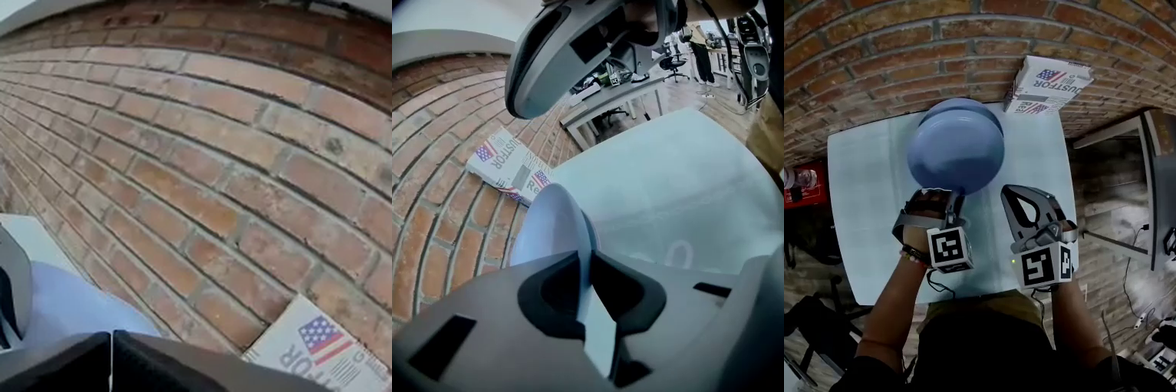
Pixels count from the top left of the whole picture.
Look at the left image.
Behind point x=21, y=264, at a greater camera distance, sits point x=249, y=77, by 277 mm.
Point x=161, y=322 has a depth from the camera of 383 mm.
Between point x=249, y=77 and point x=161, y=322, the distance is 474 mm.
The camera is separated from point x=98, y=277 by 452 mm.
